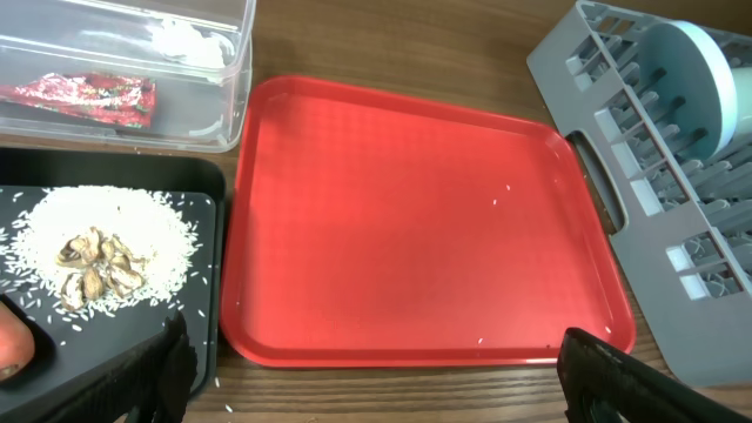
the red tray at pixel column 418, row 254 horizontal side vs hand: Right
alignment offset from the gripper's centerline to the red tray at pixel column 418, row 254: 4.1 cm to the right, 12.9 cm down
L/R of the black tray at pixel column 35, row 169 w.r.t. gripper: Left
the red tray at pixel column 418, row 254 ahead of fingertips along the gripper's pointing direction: 24.6 cm
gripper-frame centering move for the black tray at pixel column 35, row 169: 26.2 cm to the left, 2.6 cm down
